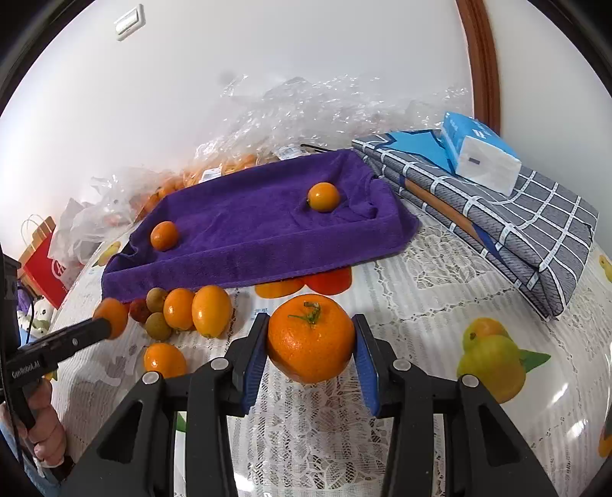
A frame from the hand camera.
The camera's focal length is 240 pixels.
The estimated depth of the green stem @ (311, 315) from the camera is 9.9 cm.
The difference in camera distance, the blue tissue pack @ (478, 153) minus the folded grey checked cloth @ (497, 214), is 5.5 cm.
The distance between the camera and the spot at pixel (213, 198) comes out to 34.9 cm.
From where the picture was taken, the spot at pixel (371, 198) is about 22.9 cm away.
